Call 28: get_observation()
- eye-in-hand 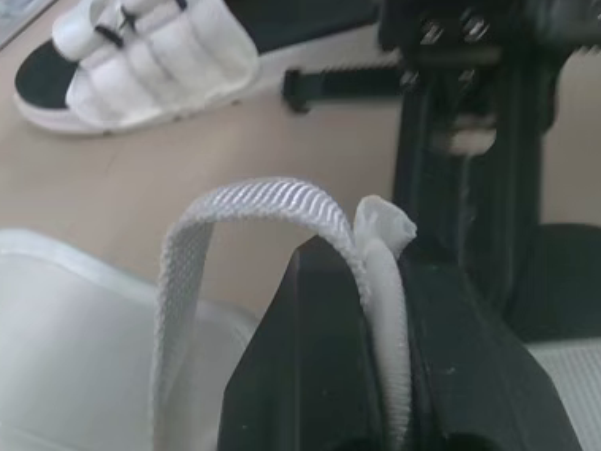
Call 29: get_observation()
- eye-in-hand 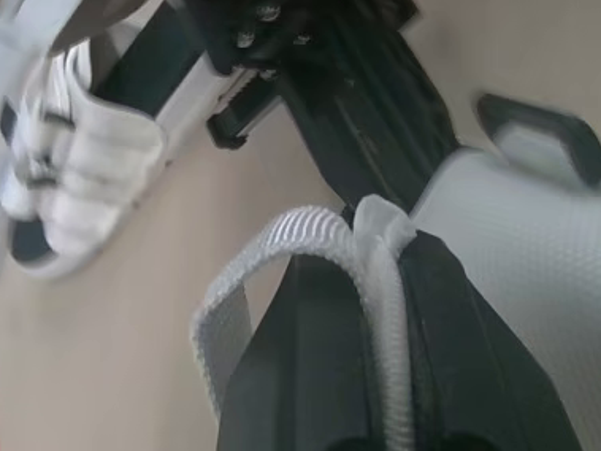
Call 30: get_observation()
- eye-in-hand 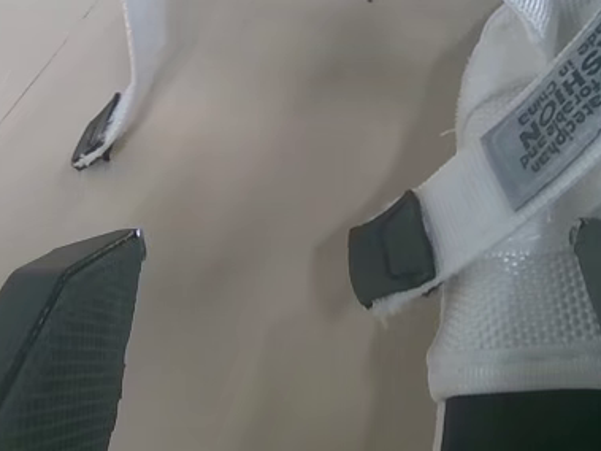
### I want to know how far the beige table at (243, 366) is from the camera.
Around 0.133 metres.

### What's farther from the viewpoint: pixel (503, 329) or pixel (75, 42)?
Pixel (75, 42).

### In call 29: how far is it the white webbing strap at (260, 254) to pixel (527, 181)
Around 0.058 metres.

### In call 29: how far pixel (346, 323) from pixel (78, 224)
Around 0.311 metres.

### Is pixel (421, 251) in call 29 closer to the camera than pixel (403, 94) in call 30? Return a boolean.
True

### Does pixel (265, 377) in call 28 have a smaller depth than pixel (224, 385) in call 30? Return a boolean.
True

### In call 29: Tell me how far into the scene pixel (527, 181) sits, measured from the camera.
Around 0.114 metres.

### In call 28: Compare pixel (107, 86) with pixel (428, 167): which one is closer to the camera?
Pixel (428, 167).

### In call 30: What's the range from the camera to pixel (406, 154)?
Around 0.159 metres.

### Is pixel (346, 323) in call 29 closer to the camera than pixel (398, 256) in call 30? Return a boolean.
True

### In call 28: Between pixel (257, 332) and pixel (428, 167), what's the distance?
Around 0.084 metres.

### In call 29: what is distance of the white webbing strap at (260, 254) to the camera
Around 0.081 metres.

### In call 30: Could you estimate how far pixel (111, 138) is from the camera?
Around 0.187 metres.

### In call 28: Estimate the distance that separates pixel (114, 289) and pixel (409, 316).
Around 0.112 metres.

